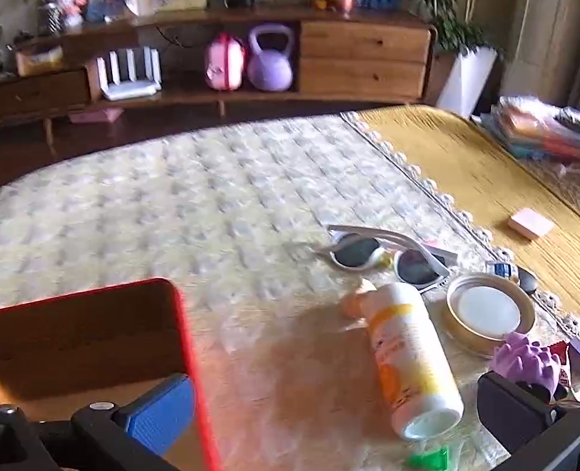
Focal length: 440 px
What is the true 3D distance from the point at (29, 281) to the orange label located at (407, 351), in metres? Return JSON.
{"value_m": 0.342}
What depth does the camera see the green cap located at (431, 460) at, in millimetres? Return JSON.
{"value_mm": 232}
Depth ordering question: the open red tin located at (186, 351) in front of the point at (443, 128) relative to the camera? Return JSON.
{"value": true}
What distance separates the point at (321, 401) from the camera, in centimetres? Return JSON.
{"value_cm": 27.8}
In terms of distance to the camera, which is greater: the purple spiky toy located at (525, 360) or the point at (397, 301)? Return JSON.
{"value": "point at (397, 301)"}
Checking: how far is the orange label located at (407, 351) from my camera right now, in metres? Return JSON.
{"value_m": 0.259}
